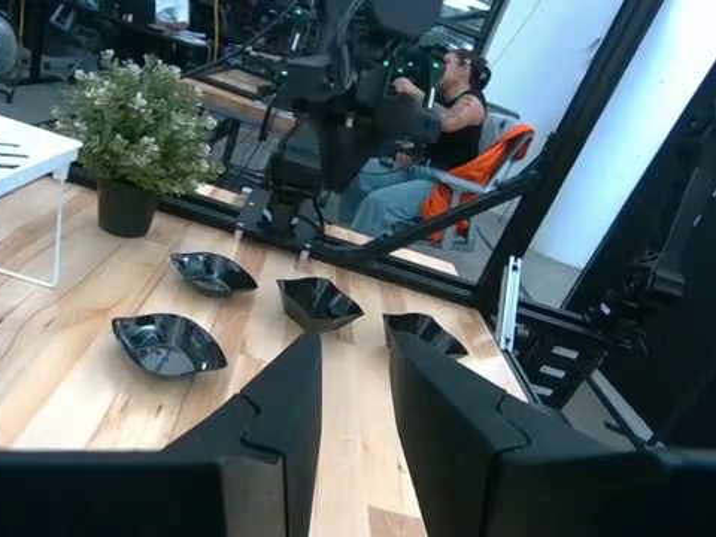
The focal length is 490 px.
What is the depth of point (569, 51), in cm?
349.5
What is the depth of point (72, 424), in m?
0.364
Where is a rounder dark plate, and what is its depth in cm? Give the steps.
Location: (211, 270)
Opposite edges: (181, 274), (249, 274)
Size in the image = 249 - 181 = 68 px
Physical size ≈ 8.3 cm
Depth = focal length * physical size / size in the image = 490 * 8.3 / 68 = 59.8 cm
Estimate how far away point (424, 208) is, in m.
2.216
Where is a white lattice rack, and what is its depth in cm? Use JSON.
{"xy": [29, 154], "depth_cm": 40.5}
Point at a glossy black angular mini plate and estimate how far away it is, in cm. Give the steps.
Location: (167, 343)
Opposite edges: (125, 349), (214, 340)
Size in the image = sqrt((214 - 125)^2 + (349 - 340)^2) = 89 px
Physical size ≈ 7.9 cm
Depth = focal length * physical size / size in the image = 490 * 7.9 / 89 = 43.5 cm
